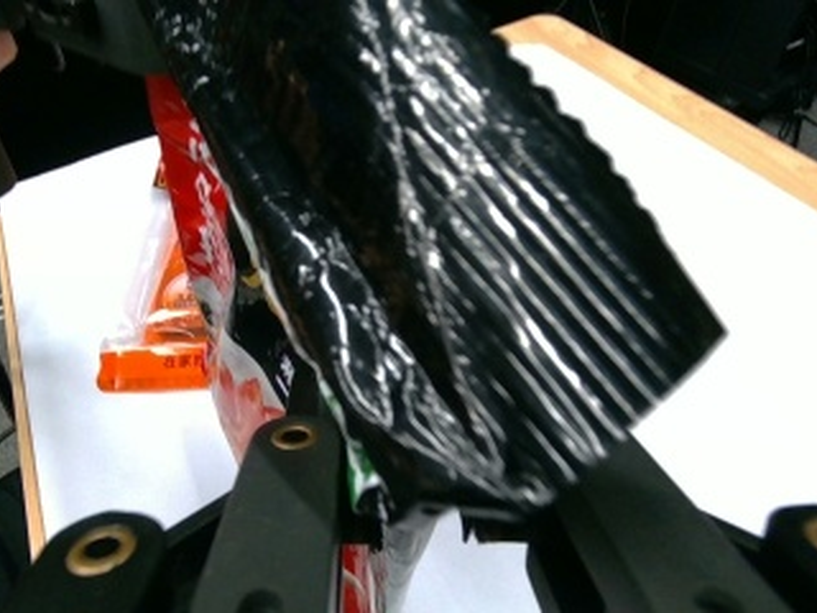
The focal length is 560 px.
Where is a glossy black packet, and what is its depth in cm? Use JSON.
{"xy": [501, 323], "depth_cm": 5.9}
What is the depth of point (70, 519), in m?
0.283
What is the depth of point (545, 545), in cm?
6.7
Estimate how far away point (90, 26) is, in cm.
12.4
